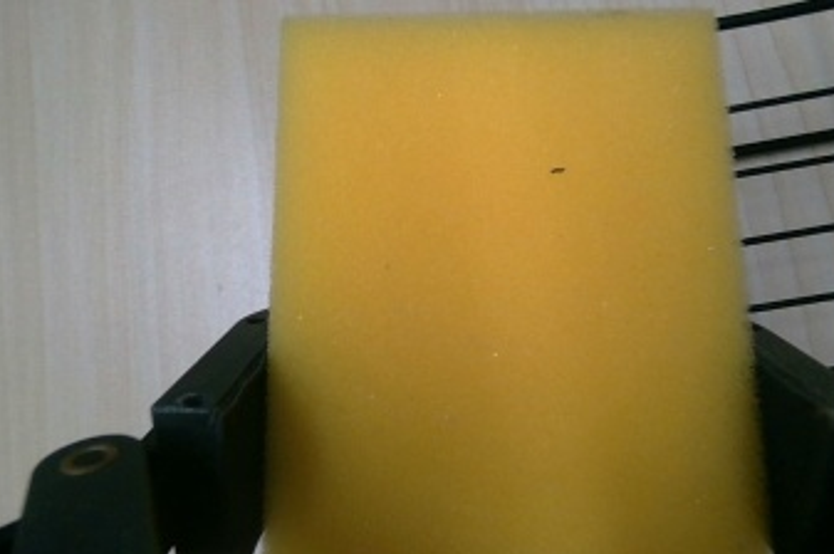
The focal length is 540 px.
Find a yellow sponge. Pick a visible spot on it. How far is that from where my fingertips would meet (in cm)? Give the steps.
Where the fingertips would meet: pixel (482, 327), depth ≈ 11.2 cm
Yellow sponge: pixel (498, 307), depth ≈ 7.5 cm
Ahead = object depth - fingertip depth = 7.5 - 11.2 = -3.7 cm
Right of the fingertips ≈ -0.1 cm
Down from the fingertips ≈ -0.5 cm
Straight-line distance = sqrt(ahead^2 + right^2 + down^2) = sqrt((-3.7)^2 + (-0.1)^2 + (-0.5)^2) = 3.7 cm
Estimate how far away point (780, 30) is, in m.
0.181
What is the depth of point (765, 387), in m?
0.075
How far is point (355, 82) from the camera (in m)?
0.079
